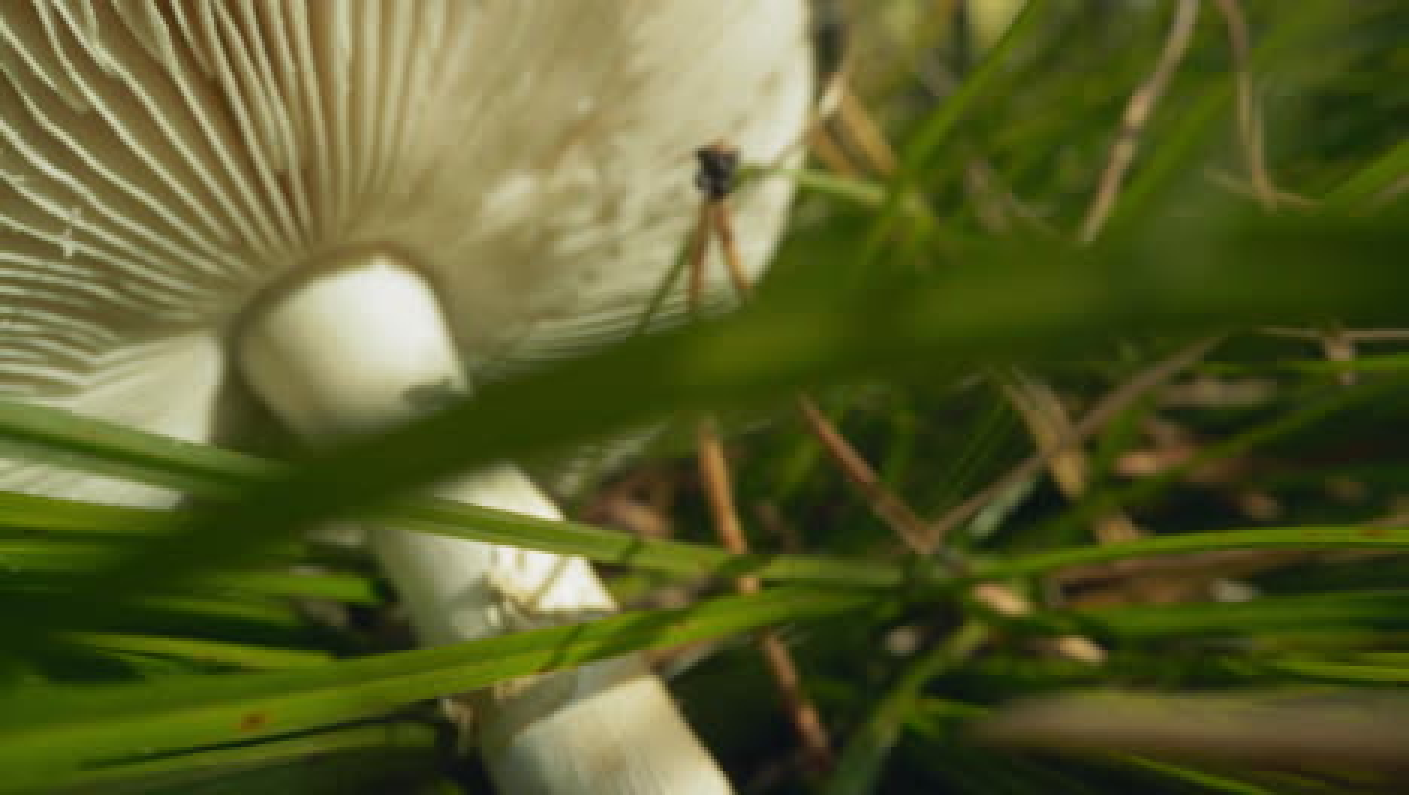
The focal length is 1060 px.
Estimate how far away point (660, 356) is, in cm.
3.9
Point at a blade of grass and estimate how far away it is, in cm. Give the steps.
Position in the image: (200, 651)
Opposite edges: (58, 636), (329, 660)
Size in pixels = √((329 − 58)² + (660 − 636)²) = 272 px
Real size ≈ 2.1 cm
Distance = focal length × real size ÷ size in pixels = 1060 × 2.1 ÷ 272 = 8.2 cm
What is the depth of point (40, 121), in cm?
7.9
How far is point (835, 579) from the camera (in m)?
0.089
